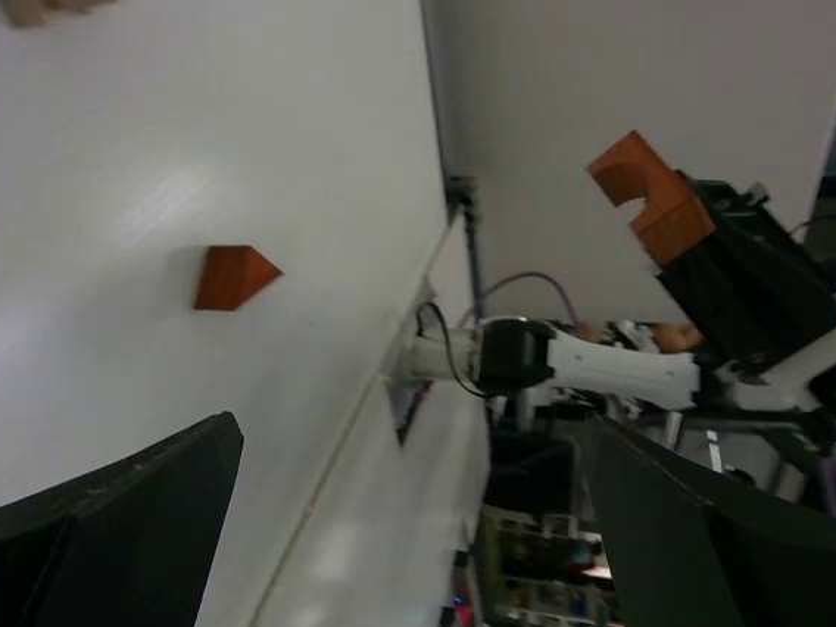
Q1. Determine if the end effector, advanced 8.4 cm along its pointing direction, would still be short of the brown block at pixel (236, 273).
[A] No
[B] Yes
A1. [B] Yes

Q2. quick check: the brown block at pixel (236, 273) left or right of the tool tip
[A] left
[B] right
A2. [A] left

